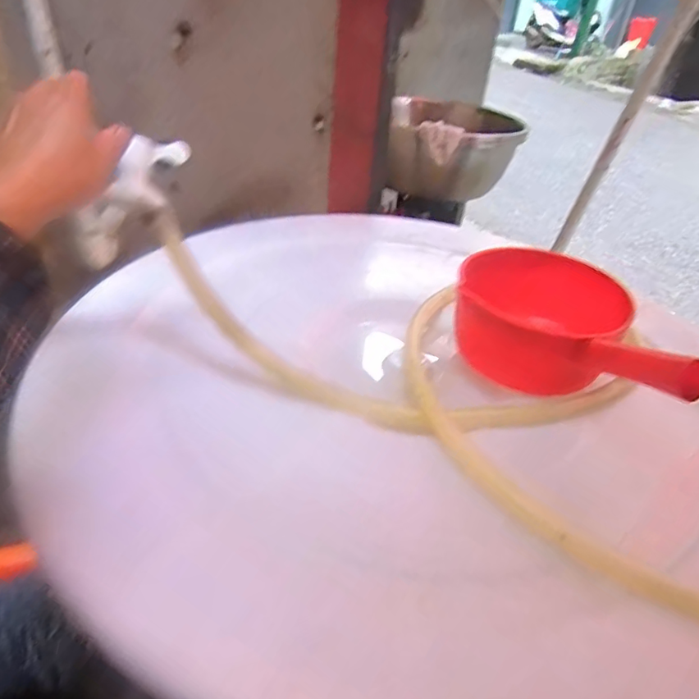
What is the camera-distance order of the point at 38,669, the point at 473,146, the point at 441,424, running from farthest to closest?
1. the point at 473,146
2. the point at 38,669
3. the point at 441,424

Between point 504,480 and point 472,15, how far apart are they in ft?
3.623

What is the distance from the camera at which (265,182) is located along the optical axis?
81.7 centimetres

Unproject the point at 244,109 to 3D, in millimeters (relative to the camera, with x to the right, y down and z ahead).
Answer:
(-153, -348, 748)

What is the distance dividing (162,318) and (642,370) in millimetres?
508

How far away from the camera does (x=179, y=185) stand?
30.12 inches

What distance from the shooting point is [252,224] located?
2.701 ft

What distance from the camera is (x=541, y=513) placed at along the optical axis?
42.2cm

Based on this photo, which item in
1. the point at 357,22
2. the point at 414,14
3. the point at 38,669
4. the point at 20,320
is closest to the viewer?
the point at 20,320

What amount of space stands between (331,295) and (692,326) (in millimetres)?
2233

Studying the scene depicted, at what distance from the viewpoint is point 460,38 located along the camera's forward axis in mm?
1194

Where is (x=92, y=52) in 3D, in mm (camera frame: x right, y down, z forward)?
(-305, -352, 612)

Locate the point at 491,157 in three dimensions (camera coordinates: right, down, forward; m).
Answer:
(0.288, -0.392, 1.049)

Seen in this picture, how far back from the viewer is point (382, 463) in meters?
0.464

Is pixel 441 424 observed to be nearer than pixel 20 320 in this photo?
No

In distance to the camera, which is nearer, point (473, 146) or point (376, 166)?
point (376, 166)

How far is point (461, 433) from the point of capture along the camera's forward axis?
503mm

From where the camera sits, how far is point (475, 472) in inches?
18.03

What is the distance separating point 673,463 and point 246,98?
699 millimetres

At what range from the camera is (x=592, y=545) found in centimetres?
39.8

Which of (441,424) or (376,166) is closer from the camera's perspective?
(441,424)

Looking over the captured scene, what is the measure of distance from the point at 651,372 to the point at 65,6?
70.8cm

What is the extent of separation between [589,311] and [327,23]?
537 mm
